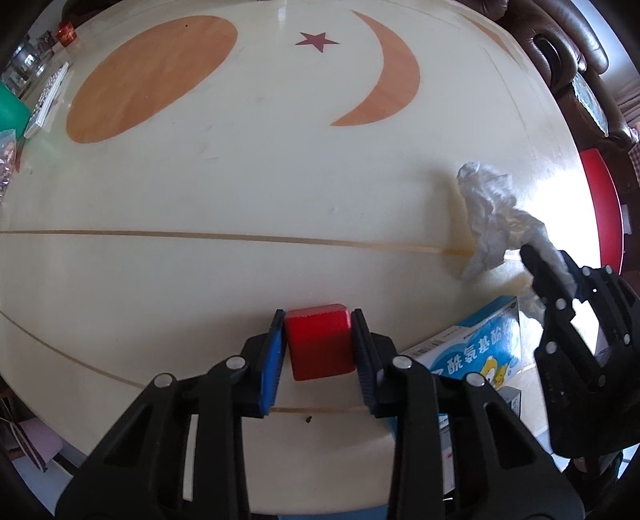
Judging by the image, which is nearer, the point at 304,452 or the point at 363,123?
the point at 304,452

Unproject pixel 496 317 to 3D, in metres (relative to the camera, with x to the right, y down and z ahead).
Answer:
(0.113, 0.038, 0.124)

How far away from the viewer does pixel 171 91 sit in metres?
0.13

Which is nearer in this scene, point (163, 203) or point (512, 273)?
point (163, 203)

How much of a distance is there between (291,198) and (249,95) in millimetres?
87

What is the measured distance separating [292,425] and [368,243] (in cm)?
11.8

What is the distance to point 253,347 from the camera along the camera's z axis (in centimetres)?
9.1

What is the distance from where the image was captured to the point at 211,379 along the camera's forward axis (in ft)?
0.22

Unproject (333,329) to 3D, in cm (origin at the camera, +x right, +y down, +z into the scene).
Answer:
(0.6, 3.1, 10.2)

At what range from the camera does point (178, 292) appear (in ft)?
0.40

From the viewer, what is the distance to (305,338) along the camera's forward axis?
3.97 inches

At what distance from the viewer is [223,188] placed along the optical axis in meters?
0.13

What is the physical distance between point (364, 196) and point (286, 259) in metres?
0.06

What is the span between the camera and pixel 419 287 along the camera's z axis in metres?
0.14

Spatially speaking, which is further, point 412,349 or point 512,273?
point 512,273

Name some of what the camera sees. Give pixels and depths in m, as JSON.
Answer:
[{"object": "red block", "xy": [320, 346], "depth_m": 0.101}]

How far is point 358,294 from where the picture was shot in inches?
5.34

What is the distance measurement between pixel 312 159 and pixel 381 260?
0.07 meters
